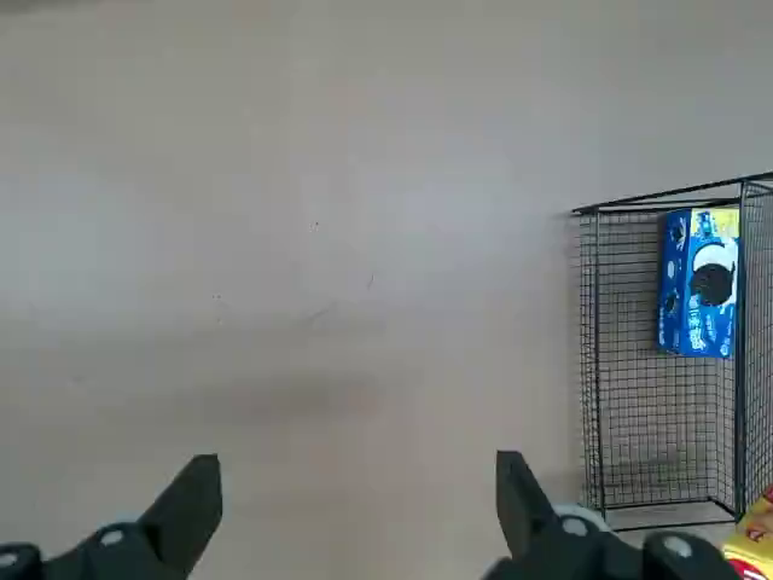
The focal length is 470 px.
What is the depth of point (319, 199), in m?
0.584
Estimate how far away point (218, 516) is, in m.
0.139
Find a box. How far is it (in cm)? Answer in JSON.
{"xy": [698, 271], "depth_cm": 53.6}
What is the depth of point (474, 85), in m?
0.577
